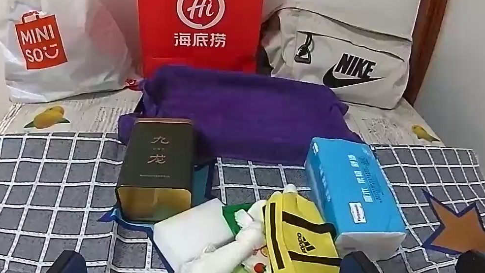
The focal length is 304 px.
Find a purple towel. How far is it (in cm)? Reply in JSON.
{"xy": [239, 113], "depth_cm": 50.5}
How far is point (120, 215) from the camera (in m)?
0.335
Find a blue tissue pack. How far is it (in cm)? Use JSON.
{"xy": [355, 192], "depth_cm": 31.1}
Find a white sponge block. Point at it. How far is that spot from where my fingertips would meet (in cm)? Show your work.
Where the fingertips would meet: pixel (213, 245), depth ≈ 13.1 cm
White sponge block: pixel (195, 234), depth ≈ 29.0 cm
Ahead = object depth - fingertip depth = 29.0 - 13.1 = 15.9 cm
Right of the fingertips ≈ -1.8 cm
Down from the fingertips ≈ 3.1 cm
Total distance = sqrt(ahead^2 + right^2 + down^2) = sqrt(15.9^2 + (-1.8)^2 + 3.1^2) = 16.3 cm
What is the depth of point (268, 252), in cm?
26.4
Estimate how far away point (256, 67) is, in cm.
62.5
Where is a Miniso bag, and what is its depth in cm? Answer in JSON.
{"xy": [47, 22], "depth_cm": 38.7}
